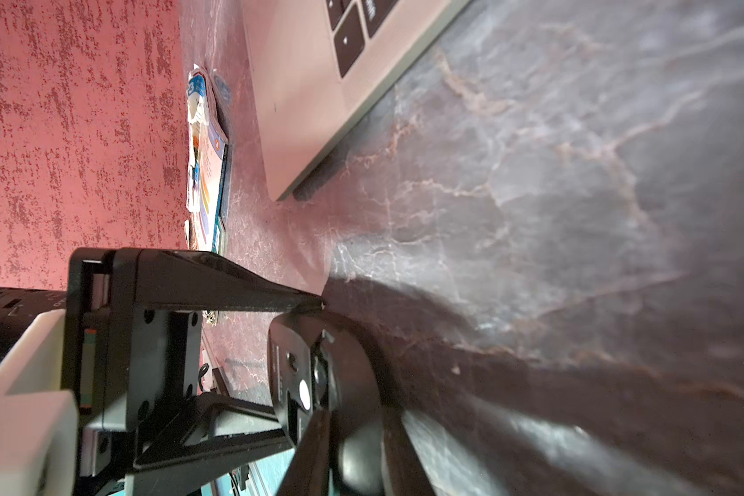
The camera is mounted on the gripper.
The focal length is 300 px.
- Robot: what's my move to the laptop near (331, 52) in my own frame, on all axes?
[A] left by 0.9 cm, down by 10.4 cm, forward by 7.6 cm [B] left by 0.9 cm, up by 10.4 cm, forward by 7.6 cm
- B
